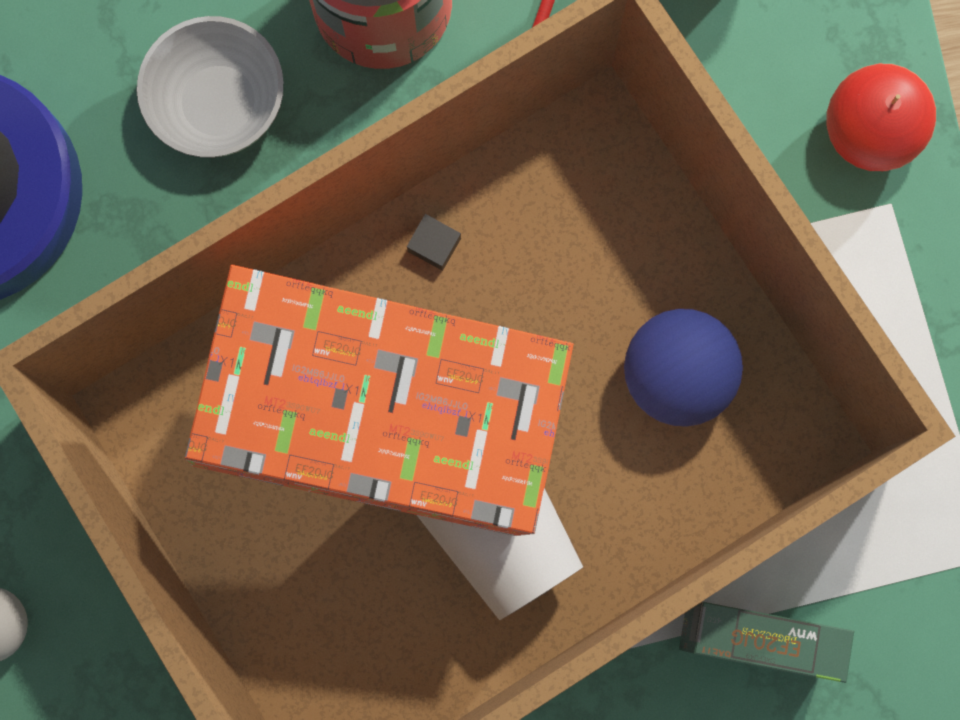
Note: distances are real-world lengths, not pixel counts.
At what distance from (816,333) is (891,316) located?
0.075 m

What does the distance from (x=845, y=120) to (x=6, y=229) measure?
1.606ft

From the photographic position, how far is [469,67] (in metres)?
0.824

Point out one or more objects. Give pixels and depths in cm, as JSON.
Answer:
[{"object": "bowl", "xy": [210, 86], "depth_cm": 94.5}, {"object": "ball", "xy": [683, 367], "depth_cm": 85.0}]

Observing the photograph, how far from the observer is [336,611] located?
89.6 cm

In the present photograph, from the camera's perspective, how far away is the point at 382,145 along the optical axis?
0.826m

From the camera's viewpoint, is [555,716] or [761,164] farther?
[555,716]

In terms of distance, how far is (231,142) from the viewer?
0.933 metres

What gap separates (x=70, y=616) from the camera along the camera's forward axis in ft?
2.952

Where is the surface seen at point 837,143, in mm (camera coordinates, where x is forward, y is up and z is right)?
(910, 127, 209)

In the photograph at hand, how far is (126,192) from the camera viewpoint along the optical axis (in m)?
0.939

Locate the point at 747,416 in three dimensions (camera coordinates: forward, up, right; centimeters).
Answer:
(91.2, -3.3, 15.7)

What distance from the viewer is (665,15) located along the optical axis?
2.717 feet

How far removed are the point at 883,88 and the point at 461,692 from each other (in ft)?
1.383

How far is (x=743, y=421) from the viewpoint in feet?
2.991

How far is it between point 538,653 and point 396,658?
0.268 feet

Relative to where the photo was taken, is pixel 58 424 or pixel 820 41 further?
pixel 820 41

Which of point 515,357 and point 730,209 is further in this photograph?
point 730,209
